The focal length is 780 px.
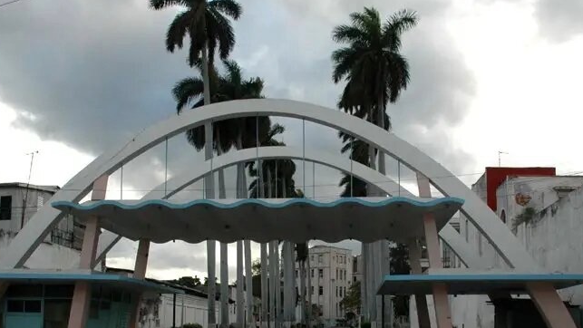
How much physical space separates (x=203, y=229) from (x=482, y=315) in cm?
2129

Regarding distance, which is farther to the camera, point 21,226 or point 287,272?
point 287,272

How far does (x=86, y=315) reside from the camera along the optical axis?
80.1 ft

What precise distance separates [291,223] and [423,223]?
4.55 metres

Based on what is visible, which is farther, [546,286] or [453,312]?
[453,312]

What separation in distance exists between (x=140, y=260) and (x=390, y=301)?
149 feet

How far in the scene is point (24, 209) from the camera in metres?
46.6

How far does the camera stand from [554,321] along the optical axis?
22.6 m

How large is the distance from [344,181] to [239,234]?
3788cm

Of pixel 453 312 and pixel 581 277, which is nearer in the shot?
pixel 581 277

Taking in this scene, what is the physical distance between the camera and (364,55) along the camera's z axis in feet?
154

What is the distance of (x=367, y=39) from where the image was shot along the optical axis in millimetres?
48186

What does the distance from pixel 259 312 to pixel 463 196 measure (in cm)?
5482

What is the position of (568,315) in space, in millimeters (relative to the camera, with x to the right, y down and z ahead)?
(7963, 4378, 22520)

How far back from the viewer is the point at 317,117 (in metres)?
25.6

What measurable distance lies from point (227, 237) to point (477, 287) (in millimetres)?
8904

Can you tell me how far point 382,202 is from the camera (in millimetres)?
22079

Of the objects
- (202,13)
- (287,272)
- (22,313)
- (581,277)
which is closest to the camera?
(581,277)

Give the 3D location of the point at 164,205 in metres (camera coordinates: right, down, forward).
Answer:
(-3.77, 1.22, 22.95)

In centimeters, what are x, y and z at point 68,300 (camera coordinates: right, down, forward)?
(-735, 450, 2530)

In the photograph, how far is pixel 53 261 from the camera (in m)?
40.6

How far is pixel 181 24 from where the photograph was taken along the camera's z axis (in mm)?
44742

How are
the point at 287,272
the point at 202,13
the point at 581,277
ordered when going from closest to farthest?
the point at 581,277 < the point at 202,13 < the point at 287,272
